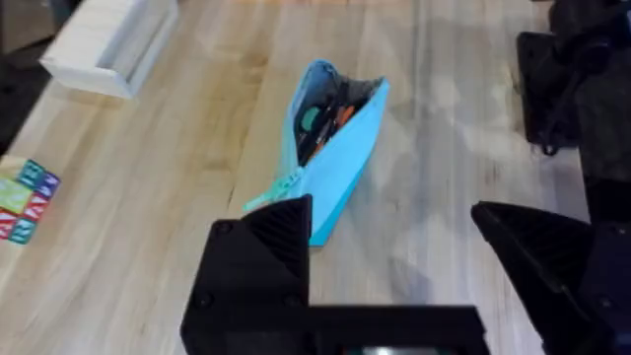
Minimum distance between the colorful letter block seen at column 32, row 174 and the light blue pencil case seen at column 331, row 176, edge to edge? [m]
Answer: 0.265 m
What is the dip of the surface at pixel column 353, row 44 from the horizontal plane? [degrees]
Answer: 0°
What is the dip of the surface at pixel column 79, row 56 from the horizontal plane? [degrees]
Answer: 1°
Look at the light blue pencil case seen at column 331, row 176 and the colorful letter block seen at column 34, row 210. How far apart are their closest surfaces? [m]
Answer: 0.267 m
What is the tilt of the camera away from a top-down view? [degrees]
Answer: 26°
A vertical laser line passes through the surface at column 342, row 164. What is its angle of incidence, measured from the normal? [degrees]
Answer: 69°
